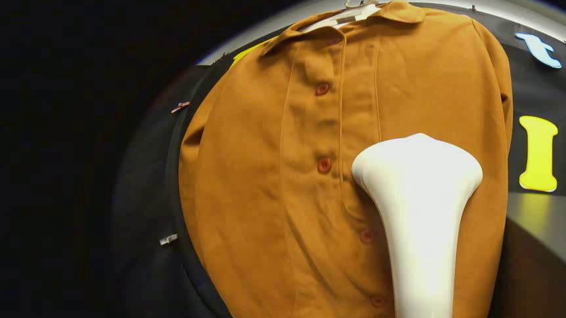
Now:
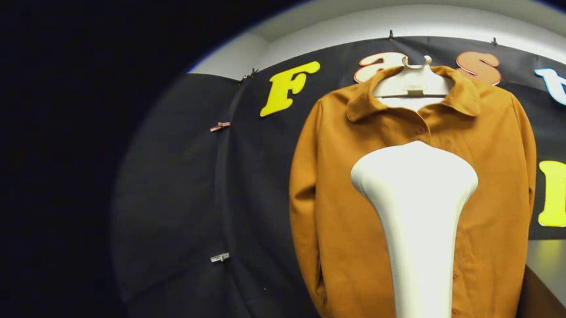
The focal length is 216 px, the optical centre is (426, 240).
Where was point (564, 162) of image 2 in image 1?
[549, 120]
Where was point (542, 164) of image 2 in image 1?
[523, 119]
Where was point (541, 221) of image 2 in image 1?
[523, 183]
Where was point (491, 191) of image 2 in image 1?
[434, 96]
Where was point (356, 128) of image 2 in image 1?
[264, 60]
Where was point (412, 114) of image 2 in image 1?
[329, 32]
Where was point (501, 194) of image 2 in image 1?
[452, 100]
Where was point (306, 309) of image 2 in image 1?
hidden
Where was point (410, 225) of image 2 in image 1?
moved
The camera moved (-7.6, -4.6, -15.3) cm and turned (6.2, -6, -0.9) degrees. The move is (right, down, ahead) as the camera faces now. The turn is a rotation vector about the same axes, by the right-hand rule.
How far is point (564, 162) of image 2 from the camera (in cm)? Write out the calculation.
In image 1: (549, 120)
Lens distortion: too large to triangulate
Depth by eye ~ 70.9 cm
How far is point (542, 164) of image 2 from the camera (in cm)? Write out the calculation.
In image 1: (523, 119)
Lens distortion: too large to triangulate
Depth by eye ~ 71.5 cm
